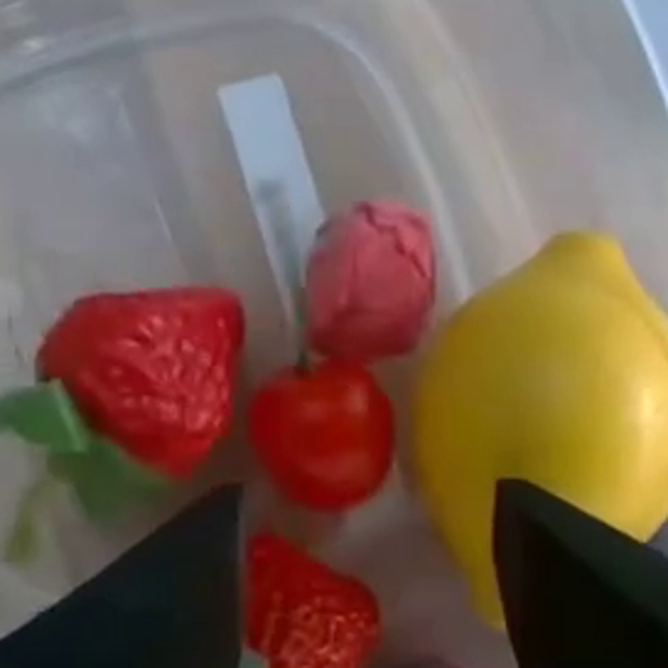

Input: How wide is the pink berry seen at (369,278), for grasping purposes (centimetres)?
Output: Around 2.1 cm across.
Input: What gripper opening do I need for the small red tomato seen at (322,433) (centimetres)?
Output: Somewhere near 2.3 cm.
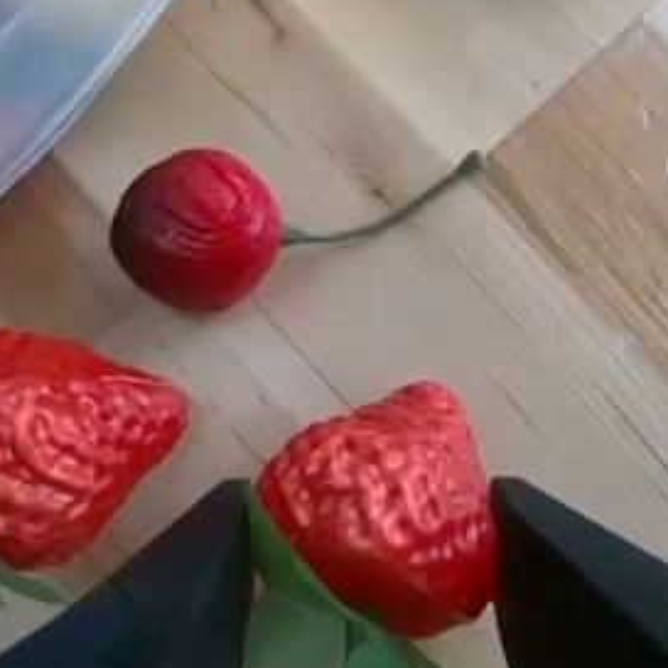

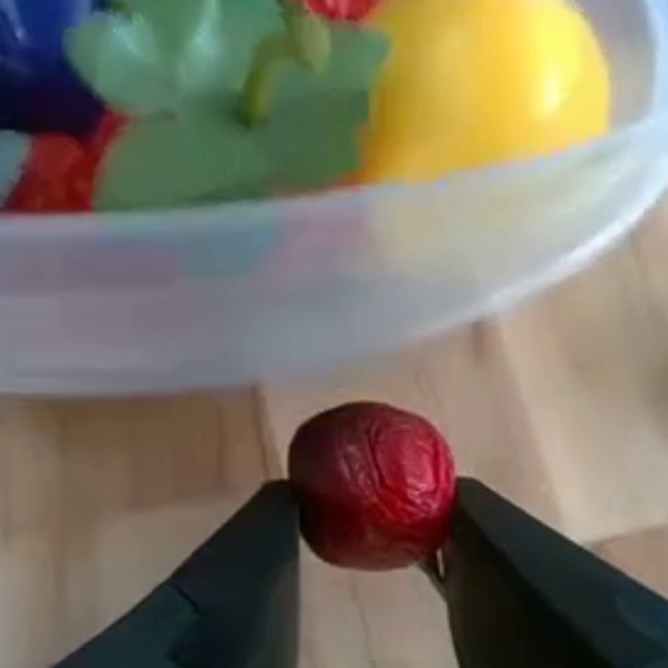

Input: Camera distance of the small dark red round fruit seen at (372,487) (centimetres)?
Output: It's roughly 9.9 cm from the lens.
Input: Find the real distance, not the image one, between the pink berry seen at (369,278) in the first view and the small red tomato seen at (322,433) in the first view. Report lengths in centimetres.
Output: About 2.6 cm apart.
